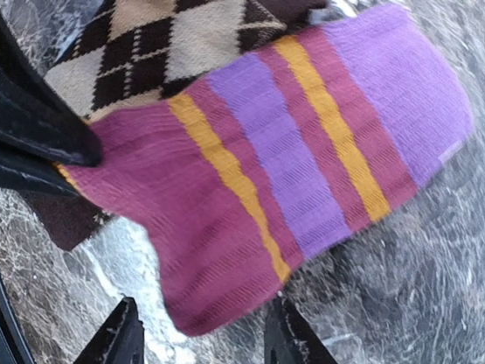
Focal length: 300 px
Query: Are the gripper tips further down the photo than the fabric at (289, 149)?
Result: yes
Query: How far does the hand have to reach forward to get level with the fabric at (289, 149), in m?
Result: 0.054 m
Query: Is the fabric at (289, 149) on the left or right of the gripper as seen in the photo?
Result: right
